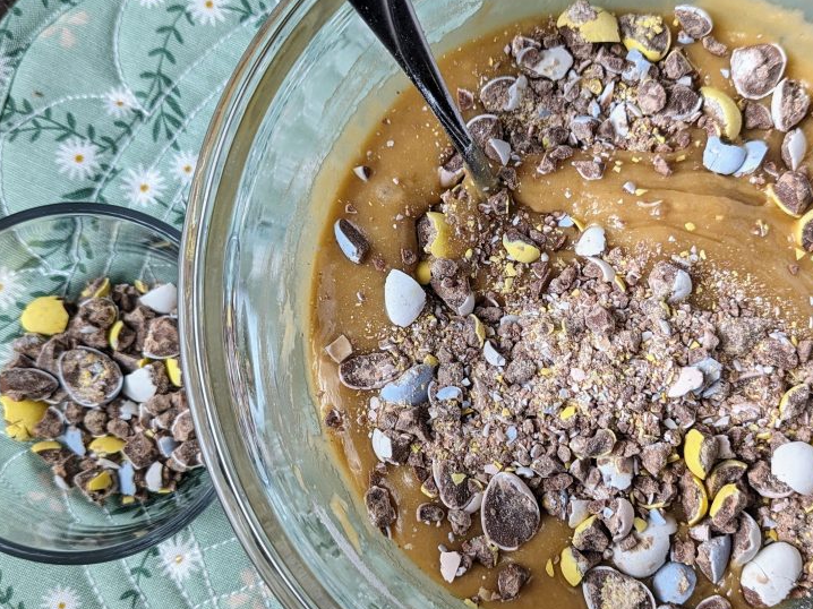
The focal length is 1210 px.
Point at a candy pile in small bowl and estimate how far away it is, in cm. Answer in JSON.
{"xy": [102, 391], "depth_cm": 38.5}
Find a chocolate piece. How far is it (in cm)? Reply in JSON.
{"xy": [617, 601], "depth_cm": 34.6}
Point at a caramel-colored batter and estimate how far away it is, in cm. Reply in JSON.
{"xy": [627, 221], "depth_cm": 34.9}
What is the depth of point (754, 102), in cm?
35.1
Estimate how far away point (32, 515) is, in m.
0.401
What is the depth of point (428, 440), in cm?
34.7
